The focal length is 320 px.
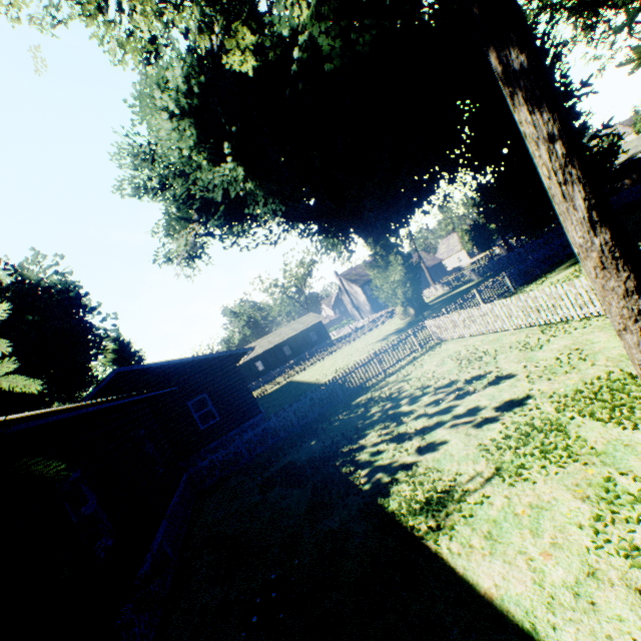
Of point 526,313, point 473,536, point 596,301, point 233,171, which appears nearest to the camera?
point 473,536

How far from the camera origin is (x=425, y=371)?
1343 cm

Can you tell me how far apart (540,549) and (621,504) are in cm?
114

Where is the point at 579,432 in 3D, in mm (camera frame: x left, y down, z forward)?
(-4500, 1941, 5570)

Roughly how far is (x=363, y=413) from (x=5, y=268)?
2324cm

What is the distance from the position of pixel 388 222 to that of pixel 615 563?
4097 centimetres

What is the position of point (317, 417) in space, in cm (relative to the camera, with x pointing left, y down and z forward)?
(12, 461, 1530)

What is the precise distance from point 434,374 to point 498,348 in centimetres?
244

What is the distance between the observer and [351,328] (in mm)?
59281

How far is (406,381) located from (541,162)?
388 inches

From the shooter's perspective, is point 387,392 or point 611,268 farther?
point 387,392

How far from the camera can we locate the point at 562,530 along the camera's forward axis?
409cm

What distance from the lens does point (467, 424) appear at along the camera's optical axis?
25.3 ft

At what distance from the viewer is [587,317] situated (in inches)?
385

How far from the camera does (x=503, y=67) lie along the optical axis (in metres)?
4.86

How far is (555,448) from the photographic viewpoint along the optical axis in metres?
5.47

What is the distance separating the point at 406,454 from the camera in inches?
310

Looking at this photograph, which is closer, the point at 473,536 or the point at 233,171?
the point at 473,536

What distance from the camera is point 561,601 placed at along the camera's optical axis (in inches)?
133

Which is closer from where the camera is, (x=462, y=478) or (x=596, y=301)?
(x=462, y=478)

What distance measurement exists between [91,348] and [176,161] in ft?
55.6

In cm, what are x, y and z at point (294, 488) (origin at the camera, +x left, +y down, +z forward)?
(73, 482, 920)

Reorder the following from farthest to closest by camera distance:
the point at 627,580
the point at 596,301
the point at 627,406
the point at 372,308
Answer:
the point at 372,308
the point at 596,301
the point at 627,406
the point at 627,580
